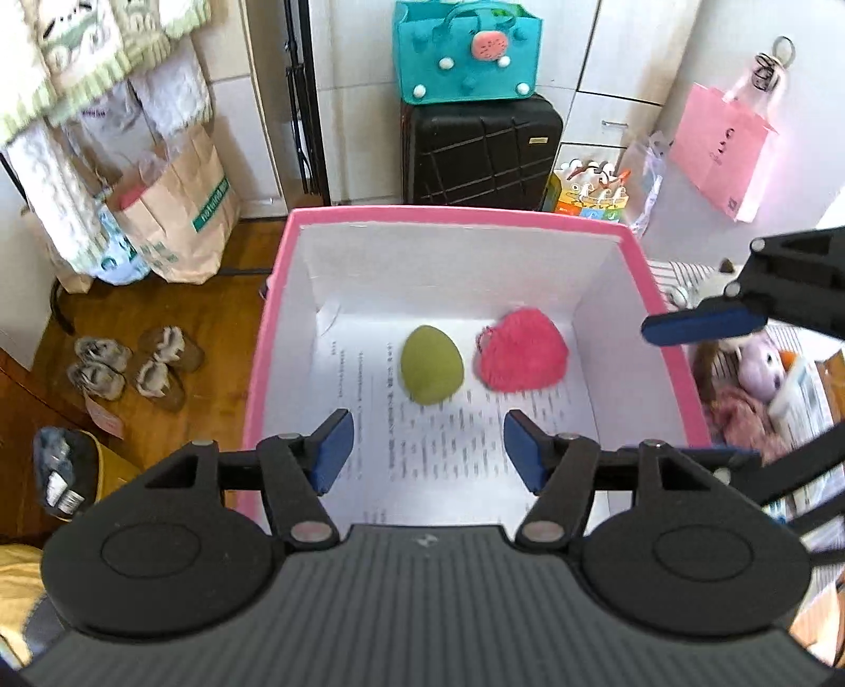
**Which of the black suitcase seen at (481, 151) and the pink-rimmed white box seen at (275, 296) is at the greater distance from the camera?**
My answer is the black suitcase.

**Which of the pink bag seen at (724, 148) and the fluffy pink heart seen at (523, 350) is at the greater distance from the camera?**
My answer is the pink bag.

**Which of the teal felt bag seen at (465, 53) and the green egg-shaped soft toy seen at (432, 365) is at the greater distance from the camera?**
My answer is the teal felt bag.

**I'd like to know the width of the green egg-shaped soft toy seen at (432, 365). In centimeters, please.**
Close to 4.2 cm.

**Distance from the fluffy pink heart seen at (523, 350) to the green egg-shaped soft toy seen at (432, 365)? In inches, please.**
The distance is about 2.4 in.

